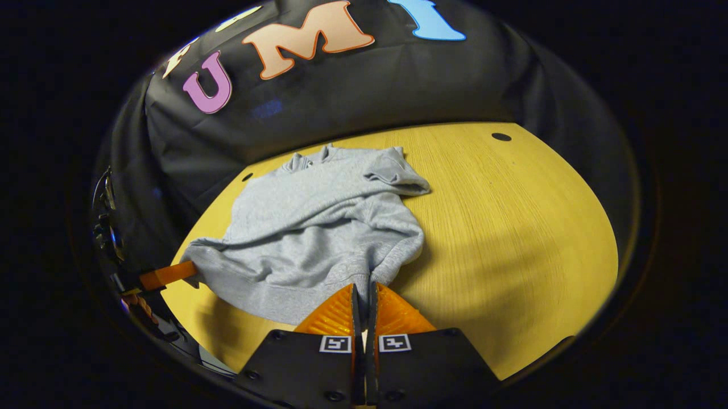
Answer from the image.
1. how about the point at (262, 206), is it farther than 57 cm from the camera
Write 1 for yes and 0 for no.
0
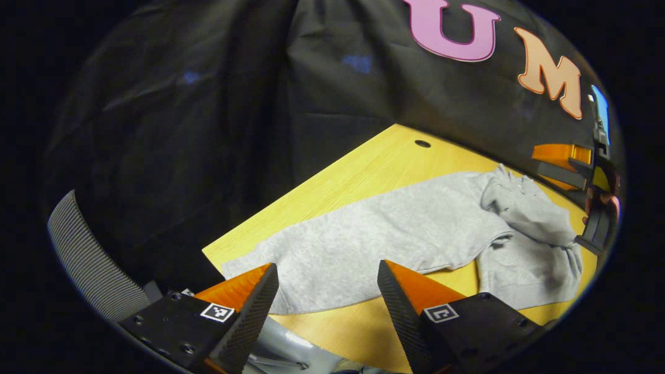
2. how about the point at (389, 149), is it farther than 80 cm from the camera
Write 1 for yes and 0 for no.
0
